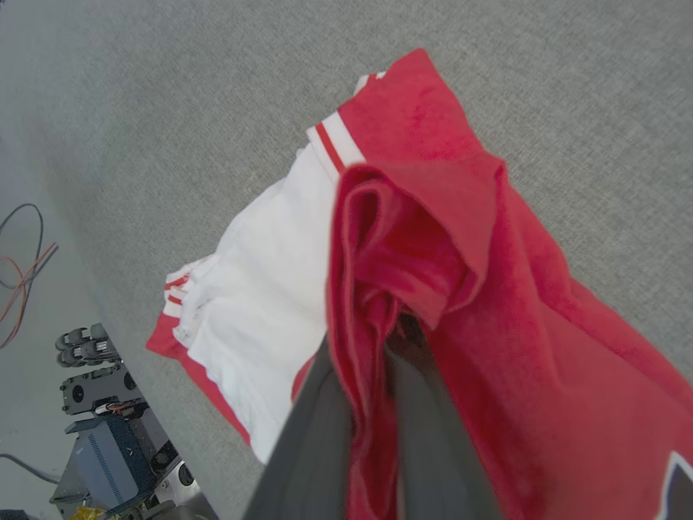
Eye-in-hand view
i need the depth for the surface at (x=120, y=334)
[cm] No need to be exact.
Roughly 24 cm
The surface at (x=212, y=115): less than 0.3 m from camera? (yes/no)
Yes
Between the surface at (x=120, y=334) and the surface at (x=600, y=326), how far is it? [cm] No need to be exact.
Roughly 27 cm
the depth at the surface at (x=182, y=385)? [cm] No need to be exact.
Roughly 21 cm
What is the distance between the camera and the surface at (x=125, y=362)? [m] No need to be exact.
Roughly 0.24 m
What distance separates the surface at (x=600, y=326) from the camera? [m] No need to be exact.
Roughly 0.12 m
